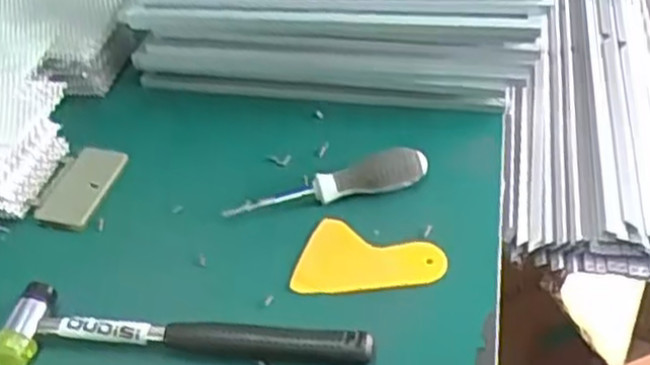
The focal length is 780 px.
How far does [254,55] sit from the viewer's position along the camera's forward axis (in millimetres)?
661

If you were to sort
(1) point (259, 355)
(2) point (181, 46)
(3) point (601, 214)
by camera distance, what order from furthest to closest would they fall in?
(3) point (601, 214)
(2) point (181, 46)
(1) point (259, 355)

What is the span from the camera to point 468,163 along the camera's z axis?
24.65 inches

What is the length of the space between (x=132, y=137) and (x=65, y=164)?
60mm

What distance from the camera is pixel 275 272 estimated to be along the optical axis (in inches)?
21.49

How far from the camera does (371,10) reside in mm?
608

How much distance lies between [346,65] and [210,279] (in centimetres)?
22.3

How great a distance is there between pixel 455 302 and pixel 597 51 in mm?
615

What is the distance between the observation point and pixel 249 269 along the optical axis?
21.59 inches

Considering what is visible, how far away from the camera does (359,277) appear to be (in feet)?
1.756

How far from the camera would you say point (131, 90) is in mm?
723

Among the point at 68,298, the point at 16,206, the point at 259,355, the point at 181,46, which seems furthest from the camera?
the point at 181,46

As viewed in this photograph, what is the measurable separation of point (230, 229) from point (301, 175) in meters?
0.083

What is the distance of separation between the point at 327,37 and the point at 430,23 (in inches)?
3.30

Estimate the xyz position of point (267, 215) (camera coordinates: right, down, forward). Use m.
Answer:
(-0.043, 0.025, 0.580)

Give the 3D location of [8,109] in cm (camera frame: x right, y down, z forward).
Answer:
(-26.1, -6.0, 64.2)

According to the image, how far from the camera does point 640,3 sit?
43.00 inches

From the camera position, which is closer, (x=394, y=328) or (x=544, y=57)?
(x=394, y=328)

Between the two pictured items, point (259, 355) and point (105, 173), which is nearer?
point (259, 355)

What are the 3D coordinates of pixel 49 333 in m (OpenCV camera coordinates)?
(-0.181, 0.099, 0.510)

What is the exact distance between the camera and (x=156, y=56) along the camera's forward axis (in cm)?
69.8

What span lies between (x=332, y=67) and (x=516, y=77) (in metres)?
0.153

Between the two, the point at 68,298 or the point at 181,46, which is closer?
the point at 68,298
